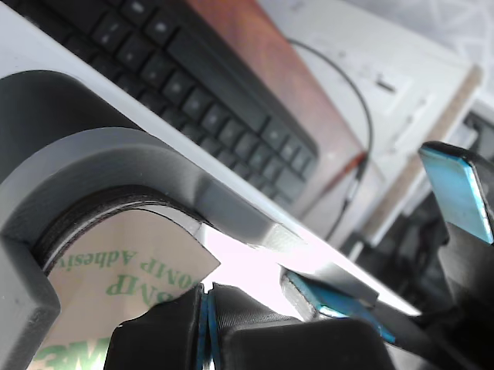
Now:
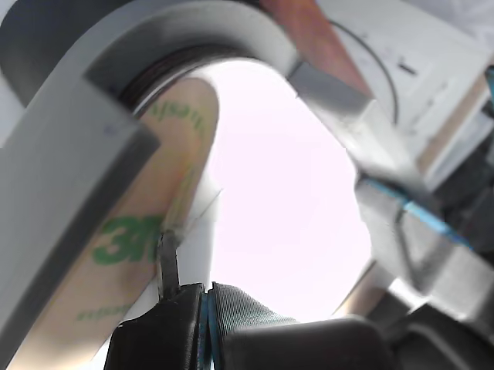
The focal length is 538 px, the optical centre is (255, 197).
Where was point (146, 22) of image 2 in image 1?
[46, 181]
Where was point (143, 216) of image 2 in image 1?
[70, 341]
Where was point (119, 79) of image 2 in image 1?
[30, 233]
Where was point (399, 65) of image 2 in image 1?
[377, 82]
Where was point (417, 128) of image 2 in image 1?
[397, 146]
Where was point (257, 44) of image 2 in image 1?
[159, 177]
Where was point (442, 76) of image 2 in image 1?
[421, 92]
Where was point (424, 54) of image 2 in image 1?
[402, 70]
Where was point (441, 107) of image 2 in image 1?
[420, 123]
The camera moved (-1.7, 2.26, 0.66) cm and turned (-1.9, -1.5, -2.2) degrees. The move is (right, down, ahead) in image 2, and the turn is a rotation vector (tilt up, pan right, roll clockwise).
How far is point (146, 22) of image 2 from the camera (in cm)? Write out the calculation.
In image 1: (46, 181)
Lens distortion: too large to triangulate
Depth ≈ 8.4 cm
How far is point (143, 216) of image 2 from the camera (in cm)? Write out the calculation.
In image 1: (70, 341)
Lens distortion: too large to triangulate
Depth ≈ 10.0 cm
